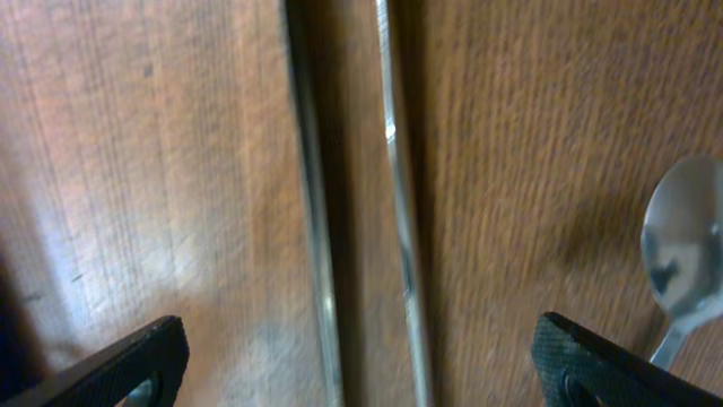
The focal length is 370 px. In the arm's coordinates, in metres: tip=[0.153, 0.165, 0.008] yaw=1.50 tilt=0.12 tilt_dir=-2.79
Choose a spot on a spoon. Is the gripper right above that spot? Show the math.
Spoon: pixel (684, 214)
Spot straight below the gripper: (363, 290)
Offset right in the picture ≈ 0.088 m
Offset up in the picture ≈ 0.028 m
Picture right, in the arm's axes = (cos(yaw), sin(yaw)) = (cos(1.50), sin(1.50)) = (0.071, 0.997)
Picture up, in the arm's axes = (-sin(yaw), cos(yaw)) = (-0.997, 0.071)
Move = offset right * picture right + offset up * picture up = 0.088 * (0.071, 0.997) + 0.028 * (-0.997, 0.071) = (-0.022, 0.090) m
Goal = tip + move = (0.153, 0.165) + (-0.022, 0.090) = (0.131, 0.255) m
Length of the move = sqrt((-0.022)^2 + 0.090^2) = 0.093 m
Lined up (within 0.02 m)? 0.093 >= 0.02, so no
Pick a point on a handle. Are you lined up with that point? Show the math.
Handle: pixel (663, 356)
Spot straight below the gripper: (363, 290)
Offset right in the picture ≈ 0.098 m
Offset up in the picture ≈ -0.021 m
Picture right, in the arm's axes = (cos(yaw), sin(yaw)) = (cos(1.50), sin(1.50)) = (0.071, 0.997)
Picture up, in the arm's axes = (-sin(yaw), cos(yaw)) = (-0.997, 0.071)
Move = offset right * picture right + offset up * picture up = 0.098 * (0.071, 0.997) + (-0.021) * (-0.997, 0.071) = (0.028, 0.096) m
Goal = tip + move = (0.153, 0.165) + (0.028, 0.096) = (0.181, 0.261) m
Length of the move = sqrt(0.028^2 + 0.096^2) = 0.100 m
Lined up (within 0.02 m)? 0.100 >= 0.02, so no
